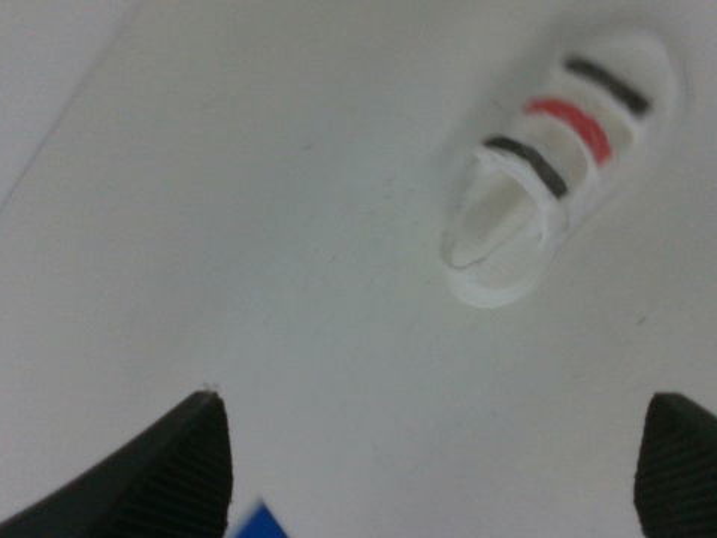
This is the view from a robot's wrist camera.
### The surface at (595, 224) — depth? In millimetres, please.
277 millimetres

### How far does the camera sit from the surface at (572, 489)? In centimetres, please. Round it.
28 centimetres

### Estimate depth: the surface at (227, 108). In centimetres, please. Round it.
39 centimetres

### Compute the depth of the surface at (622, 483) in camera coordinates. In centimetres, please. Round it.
27 centimetres

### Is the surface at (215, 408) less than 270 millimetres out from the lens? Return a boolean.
true

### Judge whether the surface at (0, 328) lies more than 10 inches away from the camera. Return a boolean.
true

